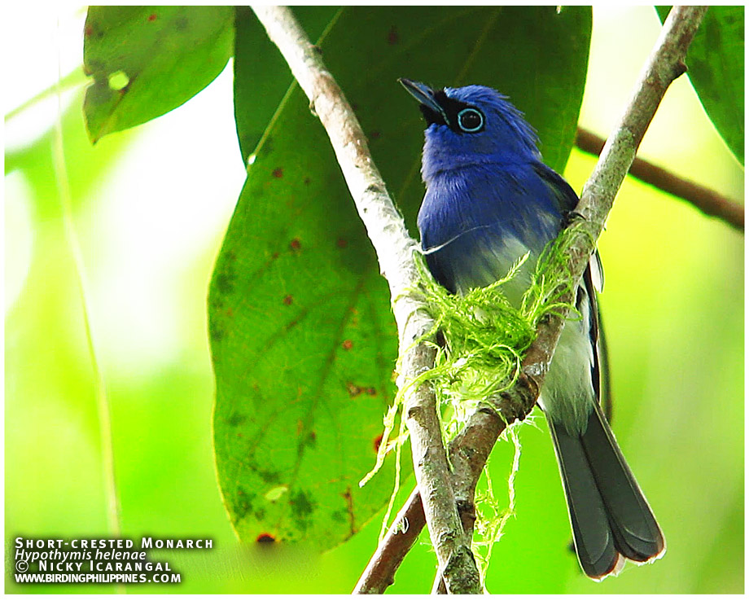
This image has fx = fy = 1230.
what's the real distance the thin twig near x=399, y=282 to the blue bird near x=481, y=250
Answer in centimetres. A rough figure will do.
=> It comes to 6 cm.
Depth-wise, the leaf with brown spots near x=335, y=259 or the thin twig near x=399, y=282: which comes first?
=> That would be the thin twig.
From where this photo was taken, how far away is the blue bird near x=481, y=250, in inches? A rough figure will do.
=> Estimated at 12 in.
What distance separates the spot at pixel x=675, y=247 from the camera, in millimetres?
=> About 324 mm.
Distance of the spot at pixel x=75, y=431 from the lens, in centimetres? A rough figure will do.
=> Somewhere near 31 cm.
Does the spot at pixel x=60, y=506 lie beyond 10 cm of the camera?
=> Yes
